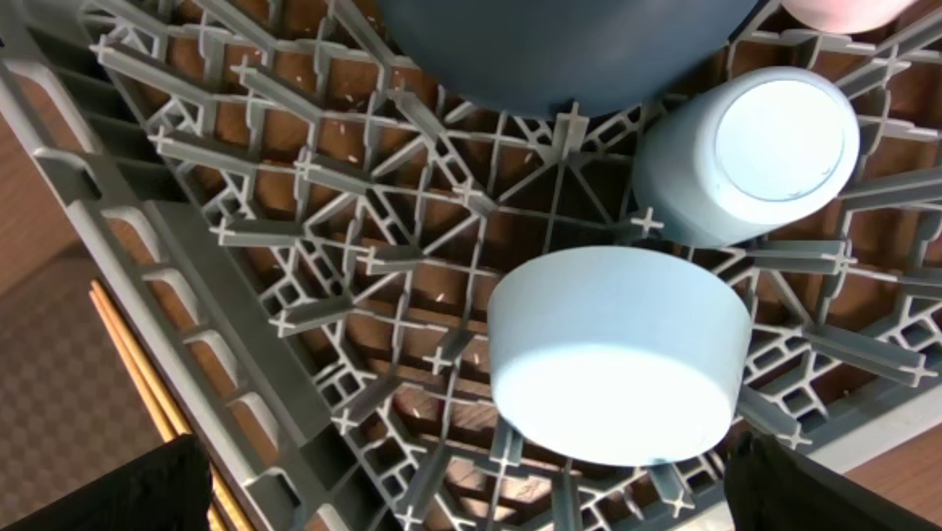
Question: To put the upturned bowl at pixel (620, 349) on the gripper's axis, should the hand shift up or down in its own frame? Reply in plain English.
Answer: In the gripper's own frame, pointing straight at the upturned bowl at pixel (620, 349) requires the gripper to move down.

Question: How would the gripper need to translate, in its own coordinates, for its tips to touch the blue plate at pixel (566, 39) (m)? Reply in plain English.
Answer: Using the gripper's own axes, the move from the fingertips to the blue plate at pixel (566, 39) is 0.041 m to the right, 0.075 m up and 0.150 m forward.

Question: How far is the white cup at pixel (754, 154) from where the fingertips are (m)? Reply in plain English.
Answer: Measured at the fingertips, my distance to the white cup at pixel (754, 154) is 0.166 m.

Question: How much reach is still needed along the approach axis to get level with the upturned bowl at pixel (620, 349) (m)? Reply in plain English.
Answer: The axial distance from the jaws to the upturned bowl at pixel (620, 349) is 0.091 m.

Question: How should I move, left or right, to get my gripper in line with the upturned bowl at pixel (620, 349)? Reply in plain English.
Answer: Compared with the jaws, the upturned bowl at pixel (620, 349) is off to the right.

